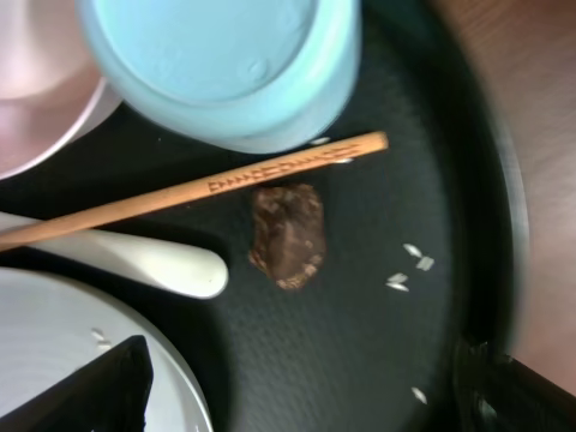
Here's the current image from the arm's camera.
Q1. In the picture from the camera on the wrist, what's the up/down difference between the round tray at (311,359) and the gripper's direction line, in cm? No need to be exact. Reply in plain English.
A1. Just 7 cm down.

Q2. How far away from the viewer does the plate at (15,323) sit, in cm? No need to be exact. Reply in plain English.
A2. 18 cm or so.

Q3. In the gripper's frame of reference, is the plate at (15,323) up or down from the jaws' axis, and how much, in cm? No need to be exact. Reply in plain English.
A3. The gripper should go 5 cm down.

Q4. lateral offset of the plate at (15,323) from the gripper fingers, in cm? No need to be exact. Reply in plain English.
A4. It's 14 cm left.

